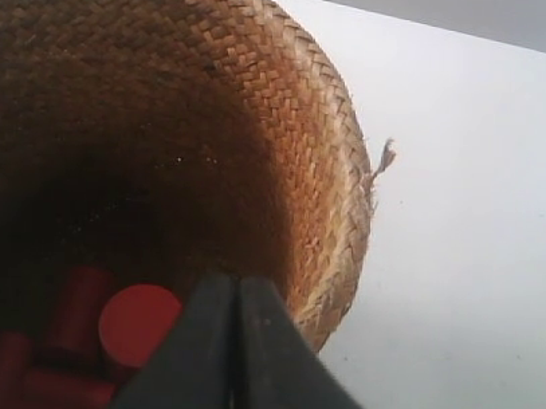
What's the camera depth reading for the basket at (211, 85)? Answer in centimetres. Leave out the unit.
36.3
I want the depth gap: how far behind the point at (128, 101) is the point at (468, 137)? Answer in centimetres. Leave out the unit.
21.0
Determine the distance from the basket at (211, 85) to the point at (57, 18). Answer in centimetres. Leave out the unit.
9.0
